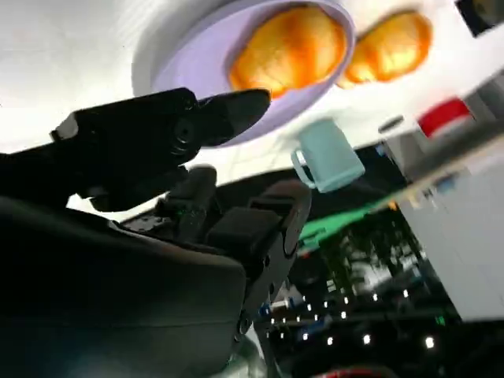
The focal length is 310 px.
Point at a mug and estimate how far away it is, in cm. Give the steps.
Position in the image: (333, 163)
Opposite edges: (298, 173), (347, 142)
Span in the image = sqrt((347 - 298)^2 + (173 - 142)^2) = 58 px
Physical span: about 8.8 cm
Depth = focal length * physical span / span in the image = 310 * 8.8 / 58 = 47.0 cm
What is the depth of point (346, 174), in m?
0.450
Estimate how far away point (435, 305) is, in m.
3.824
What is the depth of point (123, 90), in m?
0.250
